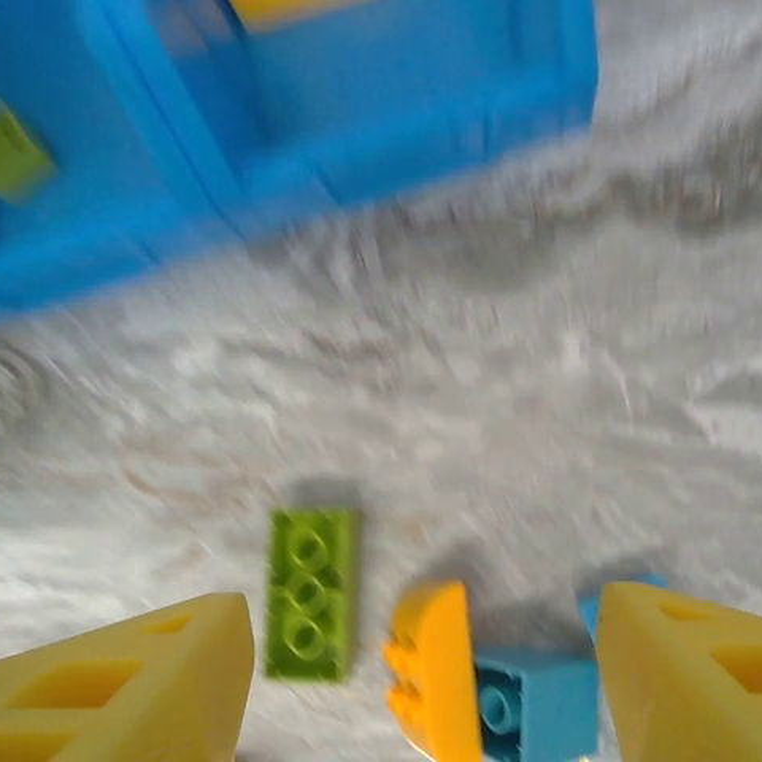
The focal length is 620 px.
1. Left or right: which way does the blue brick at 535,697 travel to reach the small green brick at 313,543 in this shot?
Left
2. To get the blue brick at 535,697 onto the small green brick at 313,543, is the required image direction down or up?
Up
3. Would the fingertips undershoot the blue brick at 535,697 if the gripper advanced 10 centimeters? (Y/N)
N
